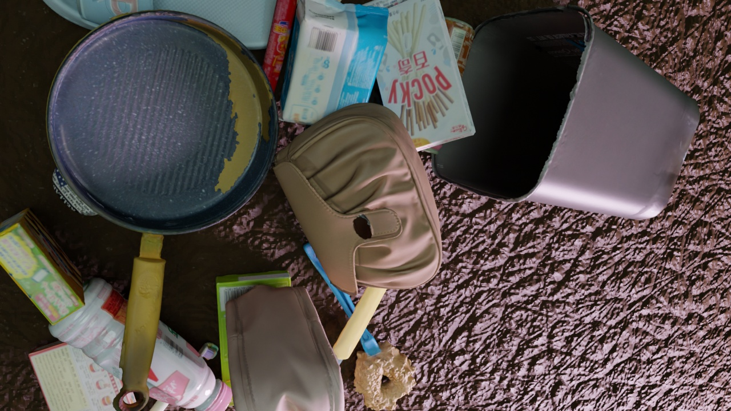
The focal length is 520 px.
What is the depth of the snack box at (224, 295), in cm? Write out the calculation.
Edges: (229, 274), (229, 385)
Real span ≈ 13.2 cm
Span in the image = 385 - 274 = 111 px
Distance from the camera = focal length * real span / span in the image = 520 * 13.2 / 111 = 61.8 cm
